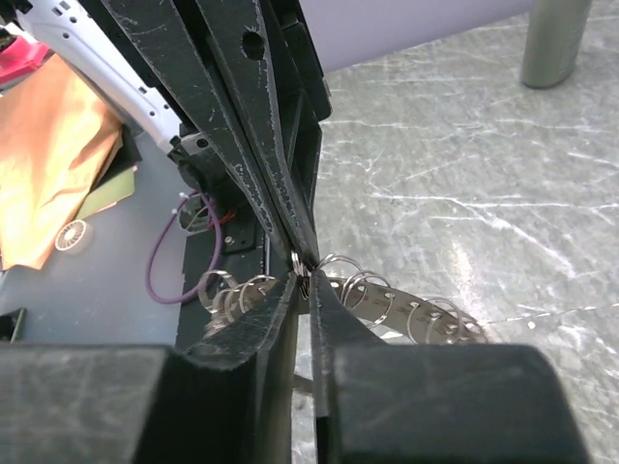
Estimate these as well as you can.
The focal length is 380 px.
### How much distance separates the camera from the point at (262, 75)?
About 131mm.

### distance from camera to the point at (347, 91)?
About 658mm.

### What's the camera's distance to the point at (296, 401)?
About 406mm.

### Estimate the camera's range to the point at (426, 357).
About 34mm.

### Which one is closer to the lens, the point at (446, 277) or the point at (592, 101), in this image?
The point at (446, 277).

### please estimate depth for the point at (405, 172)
About 525mm.

